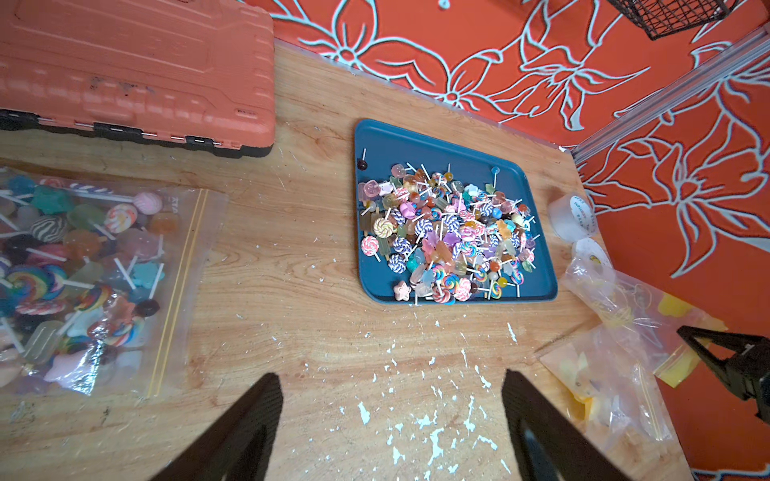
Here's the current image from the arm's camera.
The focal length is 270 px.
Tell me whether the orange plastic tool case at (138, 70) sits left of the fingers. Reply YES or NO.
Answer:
YES
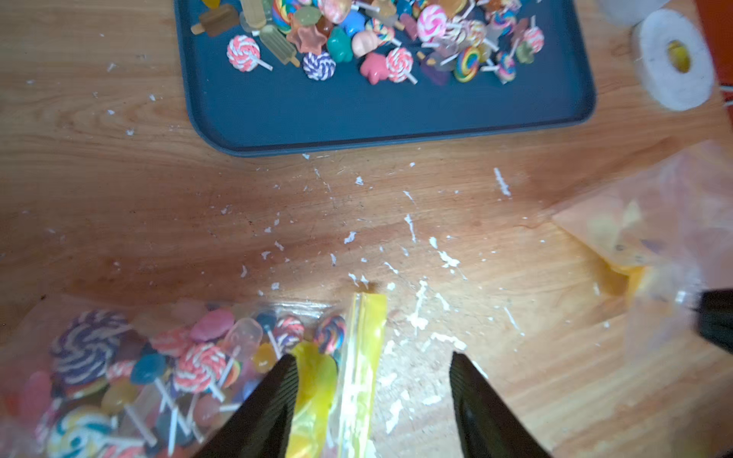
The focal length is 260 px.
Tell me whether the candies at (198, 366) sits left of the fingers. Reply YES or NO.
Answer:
YES
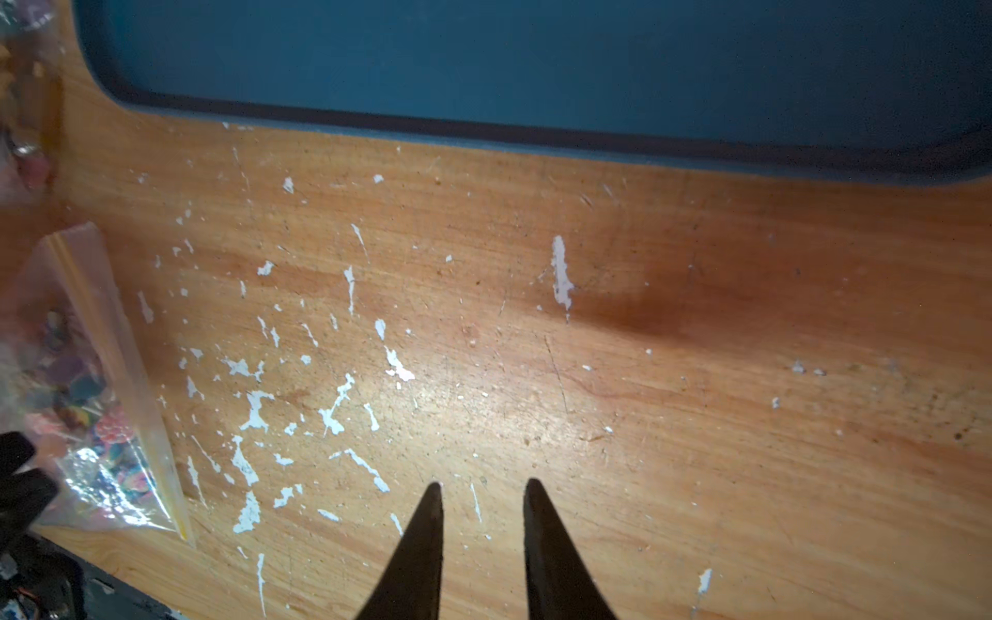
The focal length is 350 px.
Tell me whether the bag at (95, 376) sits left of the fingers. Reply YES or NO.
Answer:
YES
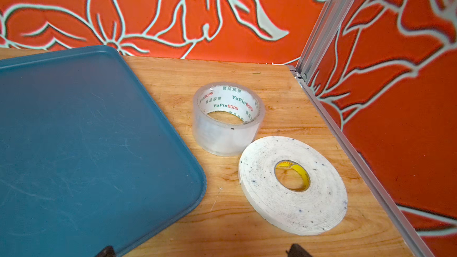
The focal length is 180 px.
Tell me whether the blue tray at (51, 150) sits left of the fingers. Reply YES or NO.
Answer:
YES
